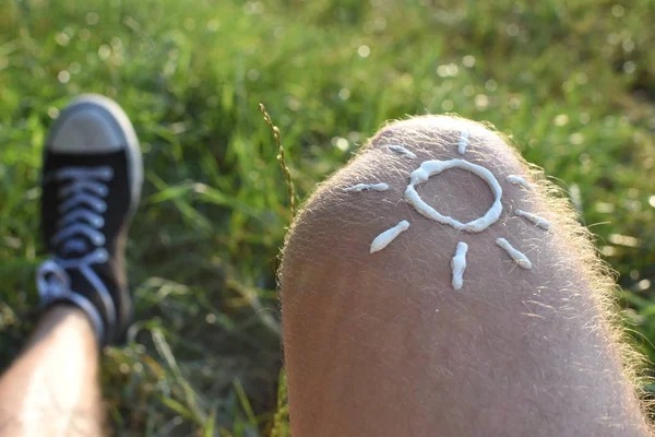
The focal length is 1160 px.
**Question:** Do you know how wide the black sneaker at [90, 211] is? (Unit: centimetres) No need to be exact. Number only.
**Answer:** 9

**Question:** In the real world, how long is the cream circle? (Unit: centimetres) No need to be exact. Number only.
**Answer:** 5

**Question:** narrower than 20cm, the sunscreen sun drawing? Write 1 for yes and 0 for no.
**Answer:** 1

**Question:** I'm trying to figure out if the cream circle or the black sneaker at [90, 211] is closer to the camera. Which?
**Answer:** cream circle

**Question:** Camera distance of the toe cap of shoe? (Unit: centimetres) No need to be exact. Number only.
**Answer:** 110

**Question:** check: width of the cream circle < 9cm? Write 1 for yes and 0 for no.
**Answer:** 1

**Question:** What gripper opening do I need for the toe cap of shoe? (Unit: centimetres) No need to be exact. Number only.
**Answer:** 7

